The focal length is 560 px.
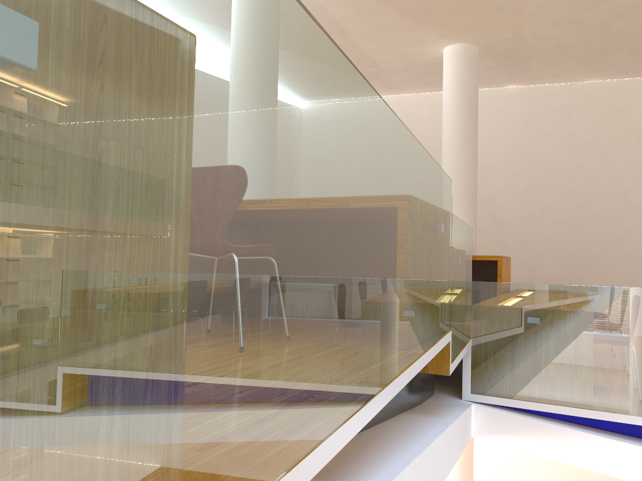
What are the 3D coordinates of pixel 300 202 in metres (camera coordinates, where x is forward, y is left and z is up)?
(0.93, 0.03, 0.06)

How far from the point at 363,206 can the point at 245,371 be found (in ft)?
2.06

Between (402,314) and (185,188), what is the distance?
3.94ft

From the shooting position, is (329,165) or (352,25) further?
(352,25)

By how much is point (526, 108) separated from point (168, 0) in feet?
26.9

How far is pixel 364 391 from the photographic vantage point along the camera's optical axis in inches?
51.6

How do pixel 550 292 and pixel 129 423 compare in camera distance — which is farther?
pixel 550 292

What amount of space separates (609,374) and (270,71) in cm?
336

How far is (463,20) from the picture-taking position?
613 cm

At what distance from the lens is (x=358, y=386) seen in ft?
4.15

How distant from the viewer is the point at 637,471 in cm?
328

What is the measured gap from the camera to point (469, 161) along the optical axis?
6632mm

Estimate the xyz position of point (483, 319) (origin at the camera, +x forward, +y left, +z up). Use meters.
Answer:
(3.79, -1.11, -0.54)

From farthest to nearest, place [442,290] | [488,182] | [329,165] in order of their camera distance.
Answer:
1. [488,182]
2. [442,290]
3. [329,165]

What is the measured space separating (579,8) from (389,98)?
138 inches

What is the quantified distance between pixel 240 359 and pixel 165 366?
0.17 meters

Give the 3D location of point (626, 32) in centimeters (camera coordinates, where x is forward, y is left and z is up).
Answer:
(617, -339, 231)

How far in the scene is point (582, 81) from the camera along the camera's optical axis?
7.67 m

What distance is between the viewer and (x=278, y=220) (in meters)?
0.84

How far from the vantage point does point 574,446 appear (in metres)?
3.45

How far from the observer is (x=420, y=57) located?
7.21m

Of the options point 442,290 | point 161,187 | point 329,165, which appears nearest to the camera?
point 161,187

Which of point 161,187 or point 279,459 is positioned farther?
point 279,459
